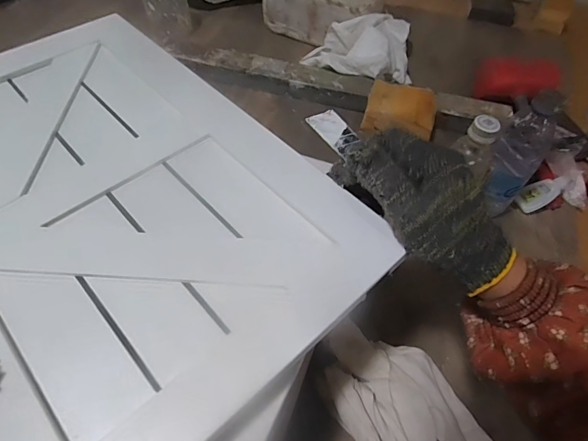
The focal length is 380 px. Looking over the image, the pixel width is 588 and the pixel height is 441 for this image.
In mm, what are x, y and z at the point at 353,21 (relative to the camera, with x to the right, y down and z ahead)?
(118, -391, 760)

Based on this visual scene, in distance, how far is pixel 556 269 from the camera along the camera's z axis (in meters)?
0.262

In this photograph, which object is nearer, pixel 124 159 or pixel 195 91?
pixel 124 159

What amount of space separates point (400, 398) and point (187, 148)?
305 millimetres

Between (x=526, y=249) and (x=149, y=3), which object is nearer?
(x=526, y=249)

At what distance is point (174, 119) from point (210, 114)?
0.032m

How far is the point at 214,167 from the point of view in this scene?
0.313 m

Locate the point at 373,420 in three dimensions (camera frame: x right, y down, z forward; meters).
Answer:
(0.075, 0.190, 0.350)

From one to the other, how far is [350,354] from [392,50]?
594 mm

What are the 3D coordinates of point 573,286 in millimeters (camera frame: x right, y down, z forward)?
(186, 44, 249)

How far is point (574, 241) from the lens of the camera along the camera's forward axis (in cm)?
56.0

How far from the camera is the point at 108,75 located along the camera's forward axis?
0.381 meters

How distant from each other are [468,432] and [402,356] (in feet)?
0.353

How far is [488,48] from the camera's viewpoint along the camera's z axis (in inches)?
35.25

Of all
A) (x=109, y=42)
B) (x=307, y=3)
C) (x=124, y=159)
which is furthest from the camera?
(x=307, y=3)

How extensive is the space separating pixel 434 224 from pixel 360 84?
52.8 centimetres

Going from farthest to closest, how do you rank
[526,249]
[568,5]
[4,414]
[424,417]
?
[568,5], [526,249], [424,417], [4,414]

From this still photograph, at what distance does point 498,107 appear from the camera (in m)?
0.661

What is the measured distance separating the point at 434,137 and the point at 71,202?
596 millimetres

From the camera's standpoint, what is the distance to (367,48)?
0.718 m

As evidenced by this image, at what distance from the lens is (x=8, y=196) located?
284mm

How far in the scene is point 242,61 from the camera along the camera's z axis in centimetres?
73.3
